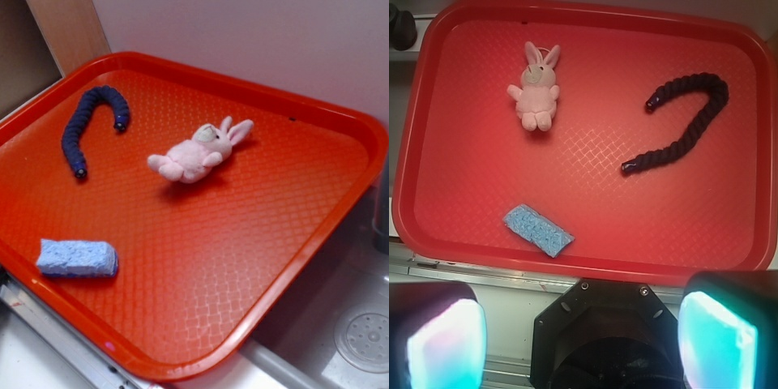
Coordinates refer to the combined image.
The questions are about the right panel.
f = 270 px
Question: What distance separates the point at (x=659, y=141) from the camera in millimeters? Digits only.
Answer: 298

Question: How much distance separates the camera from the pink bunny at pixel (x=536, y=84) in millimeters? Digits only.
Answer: 270

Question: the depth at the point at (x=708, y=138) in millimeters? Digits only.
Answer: 300

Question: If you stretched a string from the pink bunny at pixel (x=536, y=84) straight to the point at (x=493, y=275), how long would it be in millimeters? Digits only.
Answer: 205

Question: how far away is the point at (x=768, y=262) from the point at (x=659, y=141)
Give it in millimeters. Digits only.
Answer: 174

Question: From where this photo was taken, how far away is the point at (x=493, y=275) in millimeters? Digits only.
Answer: 280

